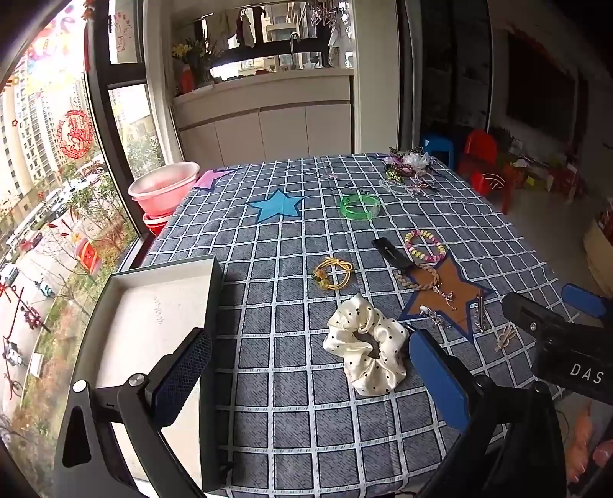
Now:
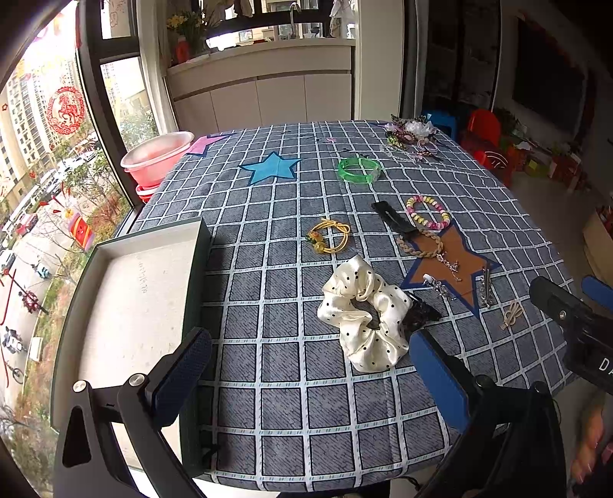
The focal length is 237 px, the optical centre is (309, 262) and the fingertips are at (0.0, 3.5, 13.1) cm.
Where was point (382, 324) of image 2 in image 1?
[381, 353]
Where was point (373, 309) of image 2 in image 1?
[373, 340]
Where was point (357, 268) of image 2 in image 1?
[358, 305]
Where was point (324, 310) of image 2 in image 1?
[329, 342]
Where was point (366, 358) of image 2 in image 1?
[368, 384]
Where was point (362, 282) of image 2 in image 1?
[363, 317]
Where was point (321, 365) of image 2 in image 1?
[327, 390]
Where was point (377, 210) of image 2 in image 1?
[377, 247]
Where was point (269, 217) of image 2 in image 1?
[276, 255]
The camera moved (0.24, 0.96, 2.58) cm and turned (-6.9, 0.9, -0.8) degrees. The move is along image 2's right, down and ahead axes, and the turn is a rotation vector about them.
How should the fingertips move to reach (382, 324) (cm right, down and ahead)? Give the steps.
In image 1: (381, 353)
Lens distortion: small
Corrected for the turn = (381, 353) rotated by (6.9, -0.9, 0.8) degrees = (373, 322)
Disparity in x = 373 - 382 = -9 px, too small to triangulate
Depth by eye ≈ 19.0 cm
Right of the camera ≈ 6.2 cm
Down from the camera ≈ 5.3 cm
From the fingertips = (right, down, depth) - fingertips = (6.2, 5.3, 19.0) - (0.0, 3.5, 13.1) = (6.2, 1.8, 5.9) cm
Between the fingers? no
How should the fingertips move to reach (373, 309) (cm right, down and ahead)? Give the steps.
In image 1: (373, 340)
Lens distortion: small
Corrected for the turn = (373, 340) rotated by (6.9, -0.9, 0.8) degrees = (366, 310)
Disparity in x = 366 - 373 = -7 px, too small to triangulate
Depth by eye ≈ 22.5 cm
Right of the camera ≈ 6.3 cm
Down from the camera ≈ 4.7 cm
From the fingertips = (right, down, depth) - fingertips = (6.3, 4.7, 22.5) - (0.0, 3.5, 13.1) = (6.3, 1.2, 9.4) cm
Between the fingers? no
